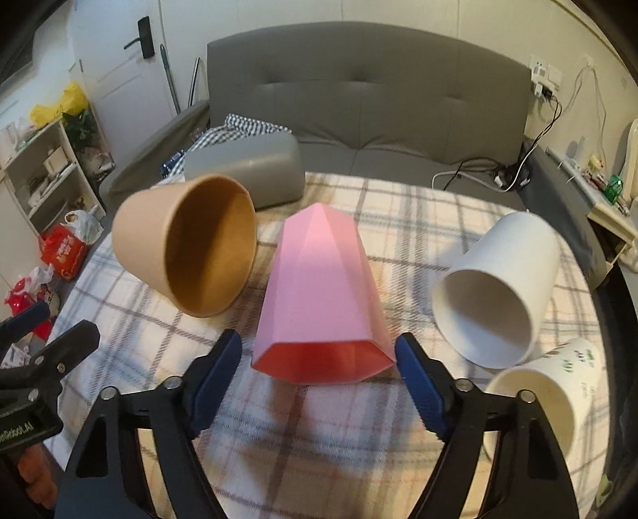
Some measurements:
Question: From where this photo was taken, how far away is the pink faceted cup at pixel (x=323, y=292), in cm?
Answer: 10 cm.

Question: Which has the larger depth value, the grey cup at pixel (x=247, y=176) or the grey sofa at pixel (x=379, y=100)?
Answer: The grey sofa.

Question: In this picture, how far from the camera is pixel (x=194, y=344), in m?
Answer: 0.15 m.

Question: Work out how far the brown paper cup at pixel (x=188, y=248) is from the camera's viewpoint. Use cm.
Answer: 19 cm.

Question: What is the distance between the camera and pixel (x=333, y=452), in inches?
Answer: 4 in.

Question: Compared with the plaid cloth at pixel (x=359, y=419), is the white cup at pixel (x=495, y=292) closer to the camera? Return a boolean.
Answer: False

